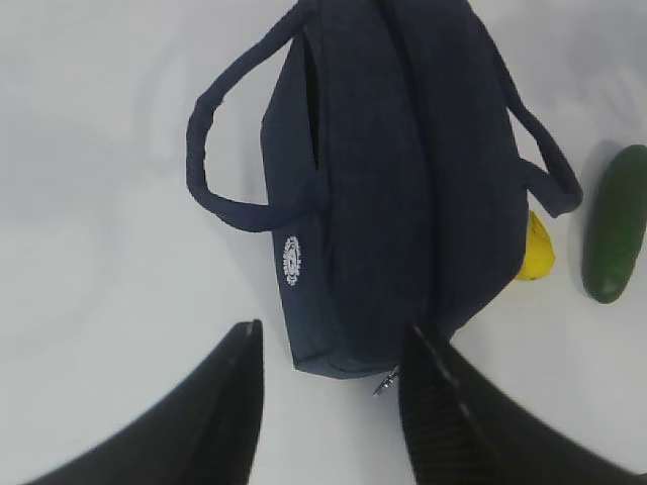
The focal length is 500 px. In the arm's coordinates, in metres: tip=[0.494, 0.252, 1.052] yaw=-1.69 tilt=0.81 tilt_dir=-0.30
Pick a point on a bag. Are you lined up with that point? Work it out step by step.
Bag: pixel (393, 182)
Where the gripper would land if lowered vertically: (260, 426)
Error right in the image ≈ 0.044 m
Error up in the image ≈ 0.098 m
Image right, in the arm's axes = (cos(yaw), sin(yaw)) = (cos(-1.69), sin(-1.69)) = (-0.119, -0.993)
Image up, in the arm's axes = (-sin(yaw), cos(yaw)) = (0.993, -0.119)
Move = error right * image right + error up * image up = 0.044 * (-0.119, -0.993) + 0.098 * (0.993, -0.119) = (0.092, -0.055) m
Target = tip + move = (0.494, 0.252) + (0.092, -0.055) = (0.586, 0.197) m
Distance to move = sqrt(0.092^2 + (-0.055)^2) = 0.107 m
Lined up (within 0.02 m)? 0.107 >= 0.02, so no
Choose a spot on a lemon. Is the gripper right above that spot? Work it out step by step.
Lemon: pixel (537, 253)
Where the gripper would land if lowered vertically: (260, 426)
Error right in the image ≈ 0.213 m
Error up in the image ≈ 0.132 m
Image right, in the arm's axes = (cos(yaw), sin(yaw)) = (cos(-1.69), sin(-1.69)) = (-0.119, -0.993)
Image up, in the arm's axes = (-sin(yaw), cos(yaw)) = (0.993, -0.119)
Move = error right * image right + error up * image up = 0.213 * (-0.119, -0.993) + 0.132 * (0.993, -0.119) = (0.106, -0.227) m
Target = tip + move = (0.494, 0.252) + (0.106, -0.227) = (0.600, 0.025) m
Distance to move = sqrt(0.106^2 + (-0.227)^2) = 0.251 m
Lined up (within 0.02 m)? 0.251 >= 0.02, so no
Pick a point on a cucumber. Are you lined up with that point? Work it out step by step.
Cucumber: pixel (618, 222)
Where the gripper would land if lowered vertically: (260, 426)
Error right in the image ≈ 0.303 m
Error up in the image ≈ 0.171 m
Image right, in the arm's axes = (cos(yaw), sin(yaw)) = (cos(-1.69), sin(-1.69)) = (-0.119, -0.993)
Image up, in the arm's axes = (-sin(yaw), cos(yaw)) = (0.993, -0.119)
Move = error right * image right + error up * image up = 0.303 * (-0.119, -0.993) + 0.171 * (0.993, -0.119) = (0.134, -0.321) m
Target = tip + move = (0.494, 0.252) + (0.134, -0.321) = (0.628, -0.069) m
Distance to move = sqrt(0.134^2 + (-0.321)^2) = 0.348 m
Lined up (within 0.02 m)? 0.348 >= 0.02, so no
